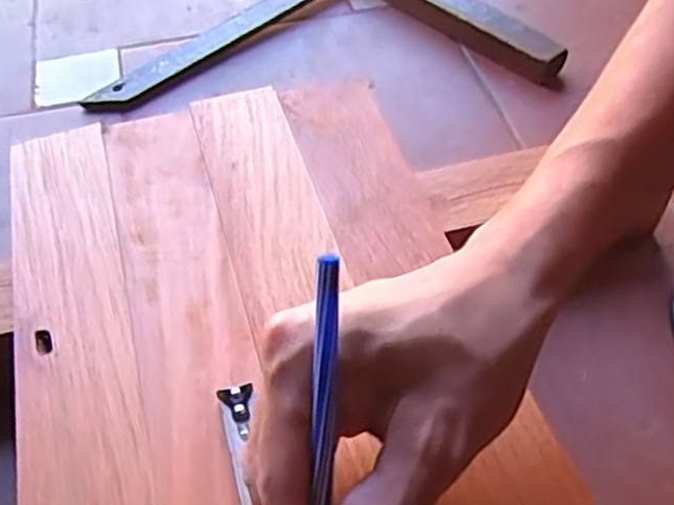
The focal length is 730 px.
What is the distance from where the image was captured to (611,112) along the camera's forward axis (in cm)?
28.6

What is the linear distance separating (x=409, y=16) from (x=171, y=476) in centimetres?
51.3

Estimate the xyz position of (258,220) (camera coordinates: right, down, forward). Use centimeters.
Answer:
(-4.2, -1.7, 38.8)

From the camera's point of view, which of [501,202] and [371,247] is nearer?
[371,247]

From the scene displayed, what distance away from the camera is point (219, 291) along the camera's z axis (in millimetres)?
358

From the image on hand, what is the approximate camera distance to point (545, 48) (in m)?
0.619

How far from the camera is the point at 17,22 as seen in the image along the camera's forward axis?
0.711 m

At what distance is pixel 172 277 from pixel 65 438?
0.308 ft

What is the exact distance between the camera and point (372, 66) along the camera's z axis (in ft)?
2.121

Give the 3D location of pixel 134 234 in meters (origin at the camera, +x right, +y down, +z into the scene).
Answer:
(-0.108, -0.009, 0.386)

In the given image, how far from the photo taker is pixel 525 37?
62.2cm

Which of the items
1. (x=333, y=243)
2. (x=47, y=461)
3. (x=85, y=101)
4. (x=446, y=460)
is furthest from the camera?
(x=85, y=101)

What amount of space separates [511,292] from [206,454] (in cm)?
14.4

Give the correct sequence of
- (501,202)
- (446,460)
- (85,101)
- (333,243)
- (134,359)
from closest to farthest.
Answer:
(446,460)
(134,359)
(333,243)
(501,202)
(85,101)

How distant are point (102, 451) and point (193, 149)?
0.188m

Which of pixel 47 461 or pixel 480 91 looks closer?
pixel 47 461

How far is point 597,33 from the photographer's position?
0.685m

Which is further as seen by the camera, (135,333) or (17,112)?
(17,112)

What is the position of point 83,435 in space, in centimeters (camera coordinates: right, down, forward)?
(-10.9, 7.8, 30.7)

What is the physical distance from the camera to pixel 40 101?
0.627 m

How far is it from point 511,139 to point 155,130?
0.299m

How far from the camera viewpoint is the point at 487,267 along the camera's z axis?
0.250m

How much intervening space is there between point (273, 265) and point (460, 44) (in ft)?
1.245
